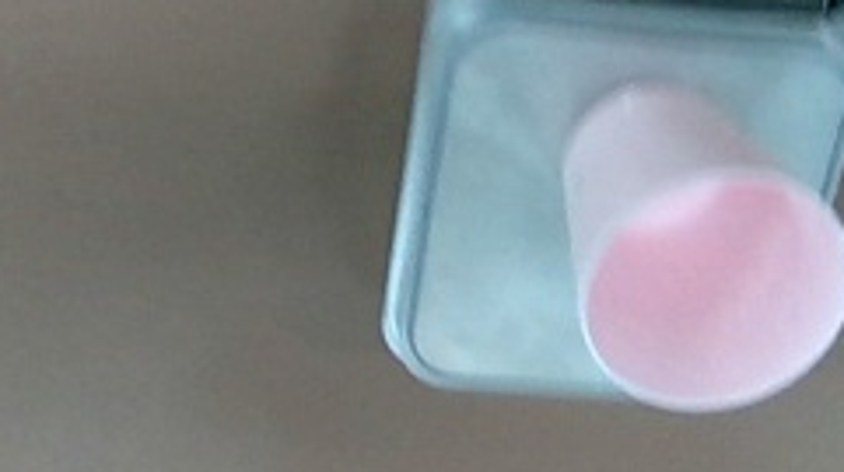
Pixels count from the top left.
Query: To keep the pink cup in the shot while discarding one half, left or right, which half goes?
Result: Left
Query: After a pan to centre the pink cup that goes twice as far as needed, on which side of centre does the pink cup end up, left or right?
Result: Left
